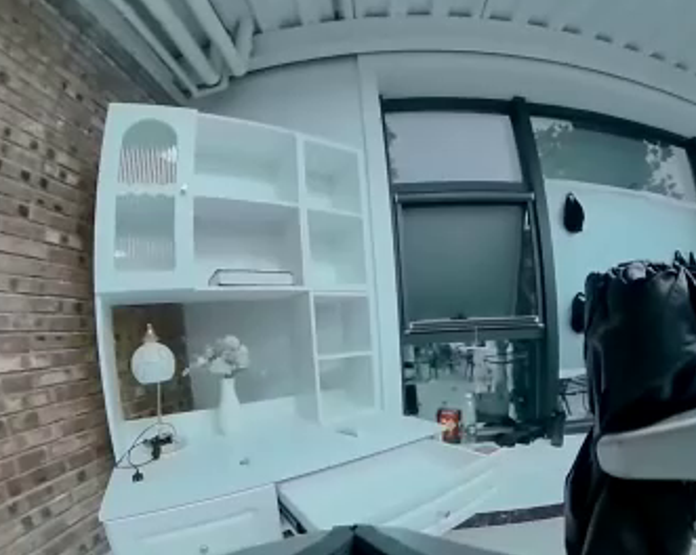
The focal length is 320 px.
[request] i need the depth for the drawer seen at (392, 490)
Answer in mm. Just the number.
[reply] 681
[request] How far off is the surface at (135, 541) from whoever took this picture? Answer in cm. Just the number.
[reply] 42.6
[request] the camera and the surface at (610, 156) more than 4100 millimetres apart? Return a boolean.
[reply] False
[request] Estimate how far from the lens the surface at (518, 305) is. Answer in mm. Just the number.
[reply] 1802
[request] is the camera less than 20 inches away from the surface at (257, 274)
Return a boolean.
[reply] False
